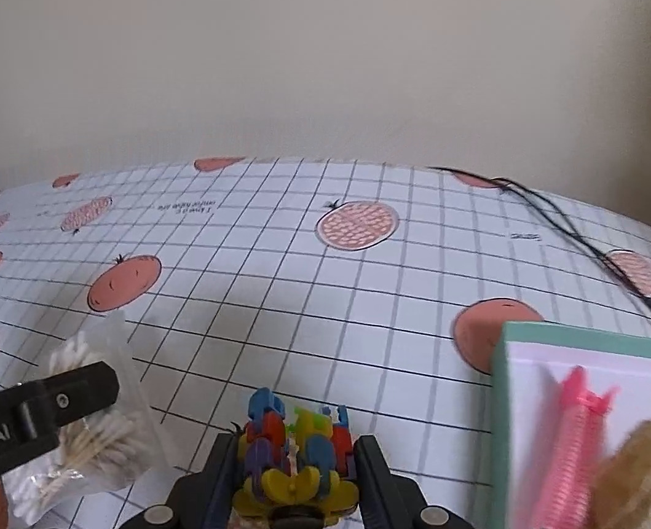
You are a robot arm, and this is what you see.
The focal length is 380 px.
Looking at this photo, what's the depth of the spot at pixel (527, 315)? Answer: 0.231 metres
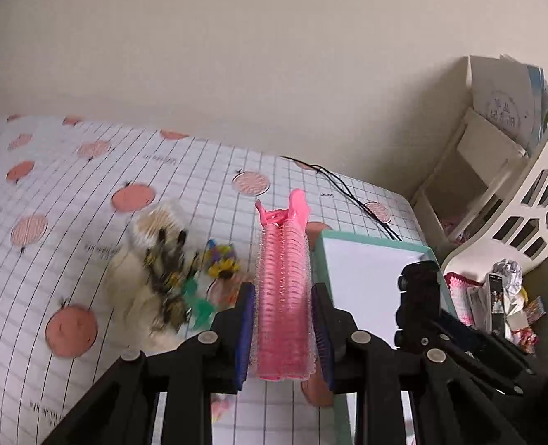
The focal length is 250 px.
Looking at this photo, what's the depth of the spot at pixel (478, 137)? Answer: 0.415 metres
